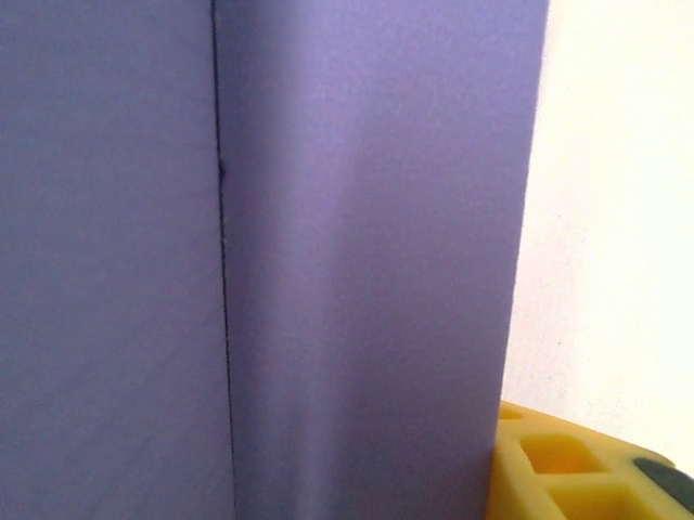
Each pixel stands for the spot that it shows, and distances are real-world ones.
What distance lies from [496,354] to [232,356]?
1.49 inches

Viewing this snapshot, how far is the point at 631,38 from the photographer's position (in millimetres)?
208

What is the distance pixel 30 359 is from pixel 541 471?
0.246 ft

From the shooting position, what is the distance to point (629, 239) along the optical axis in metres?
0.178

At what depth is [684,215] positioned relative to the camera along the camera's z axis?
167 millimetres

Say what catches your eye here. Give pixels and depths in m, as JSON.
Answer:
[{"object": "purple card", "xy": [358, 271], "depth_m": 0.057}]

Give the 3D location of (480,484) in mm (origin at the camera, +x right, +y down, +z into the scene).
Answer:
(21, 34, 64)

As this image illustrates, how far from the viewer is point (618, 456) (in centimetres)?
6.3

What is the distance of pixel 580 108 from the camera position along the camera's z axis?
0.215m

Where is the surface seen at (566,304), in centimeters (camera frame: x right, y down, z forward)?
(9.9, 2.0, 18.7)

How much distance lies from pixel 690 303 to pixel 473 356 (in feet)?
0.475

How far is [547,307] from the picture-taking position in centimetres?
19.3

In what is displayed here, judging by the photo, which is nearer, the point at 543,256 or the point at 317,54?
the point at 317,54

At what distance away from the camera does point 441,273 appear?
0.058 meters

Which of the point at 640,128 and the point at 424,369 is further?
the point at 640,128

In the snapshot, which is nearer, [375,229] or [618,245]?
[375,229]

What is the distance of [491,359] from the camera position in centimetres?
6.1
